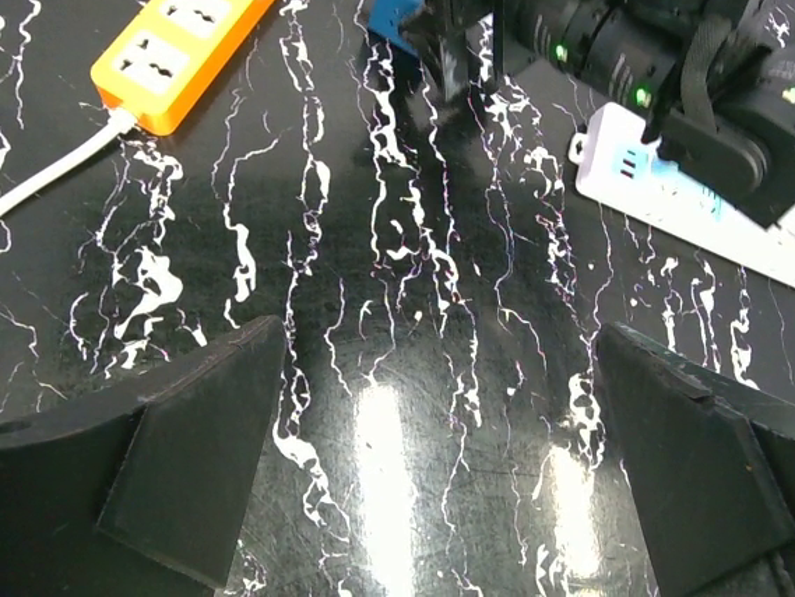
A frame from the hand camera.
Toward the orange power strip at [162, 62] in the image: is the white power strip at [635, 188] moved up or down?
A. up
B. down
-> A
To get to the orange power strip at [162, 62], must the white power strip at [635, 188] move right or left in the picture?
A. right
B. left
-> B
